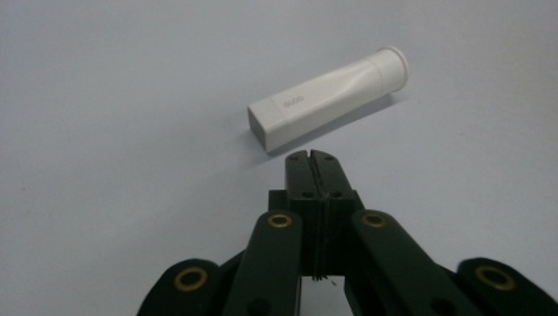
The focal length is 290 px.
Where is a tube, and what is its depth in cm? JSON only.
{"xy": [327, 96], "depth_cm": 14.4}
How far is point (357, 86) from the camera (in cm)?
14.9
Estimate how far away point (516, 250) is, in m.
0.13
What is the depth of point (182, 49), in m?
0.19
